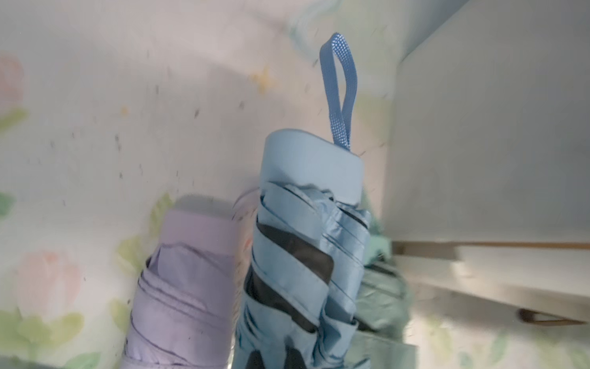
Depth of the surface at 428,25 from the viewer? Approximately 29.4 cm
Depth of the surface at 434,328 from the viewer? Approximately 24.4 cm
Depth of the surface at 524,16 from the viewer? Approximately 15.9 cm
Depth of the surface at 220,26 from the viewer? Approximately 22.6 cm
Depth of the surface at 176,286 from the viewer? Approximately 16.5 cm
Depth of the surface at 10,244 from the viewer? Approximately 15.6 cm
